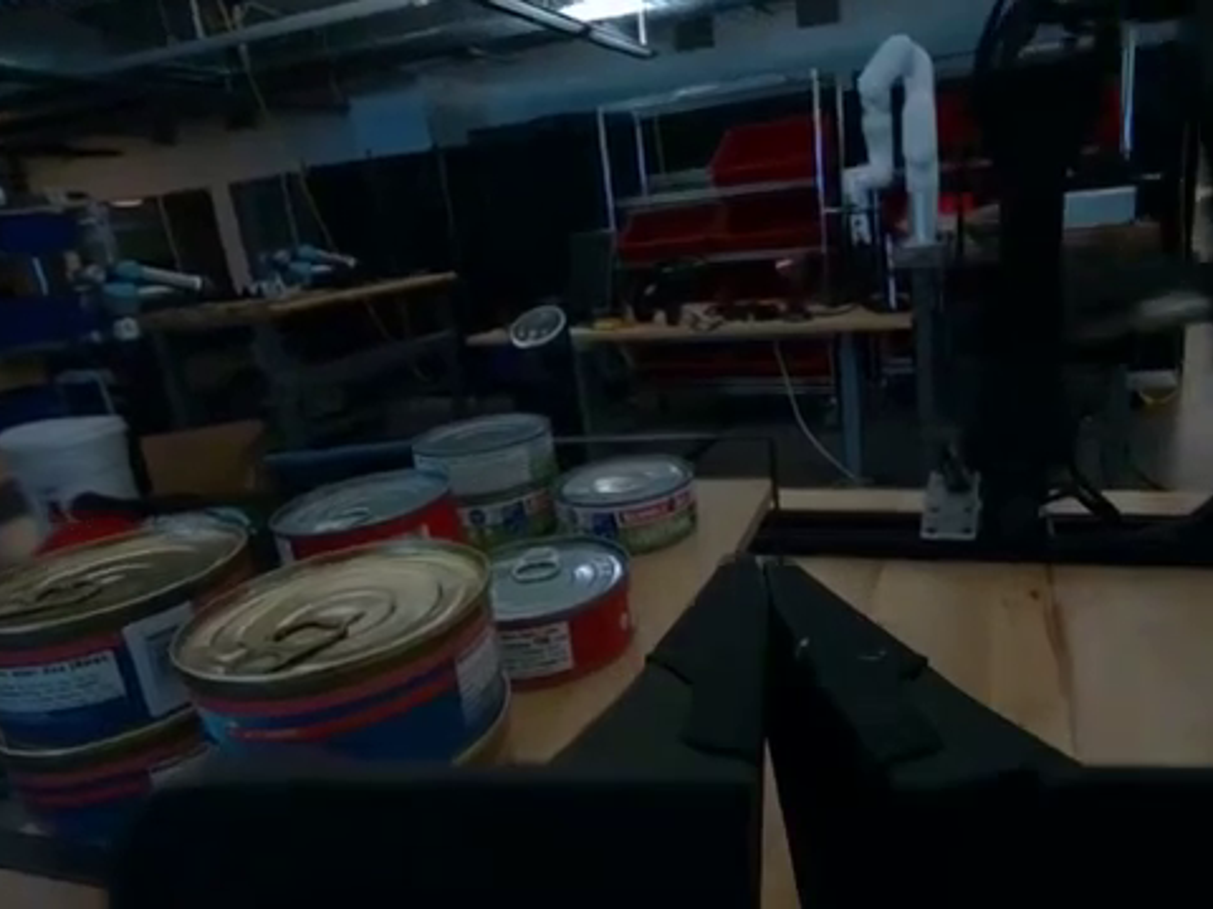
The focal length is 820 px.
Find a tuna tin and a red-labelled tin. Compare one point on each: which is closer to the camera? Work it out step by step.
Tuna tin: pixel (562, 614), depth ≈ 32.5 cm
Red-labelled tin: pixel (382, 506), depth ≈ 37.4 cm
Comparison: 32.5 < 37.4
Answer: tuna tin
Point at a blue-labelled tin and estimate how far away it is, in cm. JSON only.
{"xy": [79, 784], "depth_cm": 24.7}
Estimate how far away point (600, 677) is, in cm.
33.3
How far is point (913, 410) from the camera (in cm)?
322.4
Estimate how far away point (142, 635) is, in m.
0.247
